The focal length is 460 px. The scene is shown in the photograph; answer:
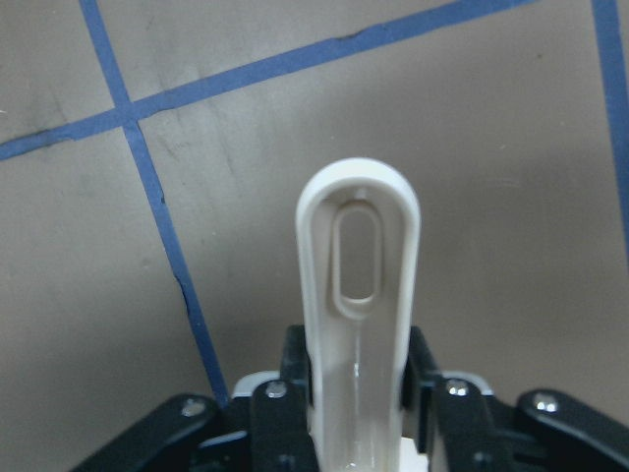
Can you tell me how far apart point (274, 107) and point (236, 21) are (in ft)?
0.15

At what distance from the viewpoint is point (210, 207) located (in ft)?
0.85

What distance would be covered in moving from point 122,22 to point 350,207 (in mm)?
185

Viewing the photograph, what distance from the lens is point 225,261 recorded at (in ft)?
0.86

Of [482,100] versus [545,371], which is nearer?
[482,100]

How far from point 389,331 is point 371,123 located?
12.0 cm

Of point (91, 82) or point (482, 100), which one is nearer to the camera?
point (482, 100)

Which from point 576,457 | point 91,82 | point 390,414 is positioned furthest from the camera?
point 91,82

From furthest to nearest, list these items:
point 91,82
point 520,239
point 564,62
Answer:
point 91,82 > point 520,239 > point 564,62

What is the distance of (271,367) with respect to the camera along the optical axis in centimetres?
27.4

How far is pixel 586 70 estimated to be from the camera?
20.8 centimetres

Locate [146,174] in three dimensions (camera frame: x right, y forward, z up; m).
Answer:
(-0.099, 0.260, 0.035)

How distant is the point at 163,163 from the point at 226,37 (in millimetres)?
76

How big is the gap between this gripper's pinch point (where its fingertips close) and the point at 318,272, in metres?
0.04

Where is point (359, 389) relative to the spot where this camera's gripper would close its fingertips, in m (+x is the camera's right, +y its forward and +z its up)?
(0.001, 0.002, -0.015)

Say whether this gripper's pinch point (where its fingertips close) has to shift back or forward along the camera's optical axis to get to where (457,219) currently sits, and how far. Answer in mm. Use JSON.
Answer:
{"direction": "forward", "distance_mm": 75}

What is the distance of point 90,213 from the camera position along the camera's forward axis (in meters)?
0.27

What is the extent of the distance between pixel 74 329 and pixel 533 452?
28.3cm

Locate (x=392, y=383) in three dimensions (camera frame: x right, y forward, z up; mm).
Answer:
(22, 145, -47)

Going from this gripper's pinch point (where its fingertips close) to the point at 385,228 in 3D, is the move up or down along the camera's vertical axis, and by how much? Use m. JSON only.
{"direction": "up", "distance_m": 0.041}

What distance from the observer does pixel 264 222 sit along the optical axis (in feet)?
0.83

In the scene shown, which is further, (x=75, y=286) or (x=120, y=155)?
(x=75, y=286)

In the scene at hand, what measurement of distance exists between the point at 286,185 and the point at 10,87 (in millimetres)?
172

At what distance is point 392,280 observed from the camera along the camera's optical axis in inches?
5.78

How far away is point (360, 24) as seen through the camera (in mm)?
222

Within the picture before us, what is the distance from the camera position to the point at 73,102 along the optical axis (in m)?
0.26

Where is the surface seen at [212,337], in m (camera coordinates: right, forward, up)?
(-0.066, 0.277, -0.062)
